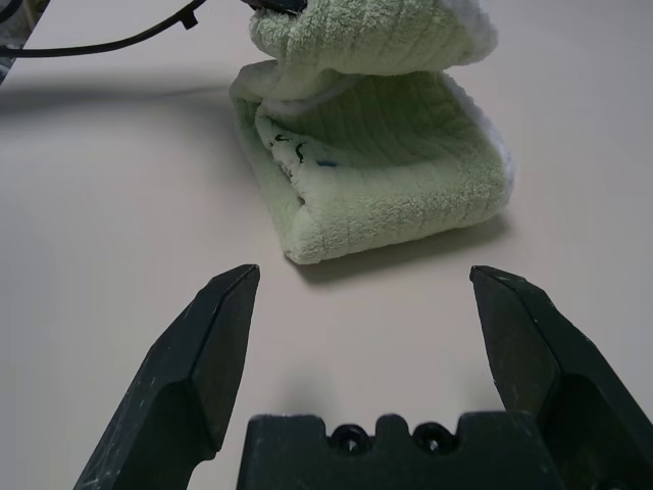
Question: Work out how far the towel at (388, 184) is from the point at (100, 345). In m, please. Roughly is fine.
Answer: 0.15 m

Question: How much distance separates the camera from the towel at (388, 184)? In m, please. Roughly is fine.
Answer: 0.20 m

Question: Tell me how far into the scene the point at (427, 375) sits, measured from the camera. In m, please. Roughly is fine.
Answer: 0.17 m

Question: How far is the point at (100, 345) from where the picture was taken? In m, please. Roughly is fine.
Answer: 0.17 m

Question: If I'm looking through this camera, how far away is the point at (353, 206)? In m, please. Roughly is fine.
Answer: 0.19 m

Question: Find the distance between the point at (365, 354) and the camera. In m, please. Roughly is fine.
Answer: 0.17 m

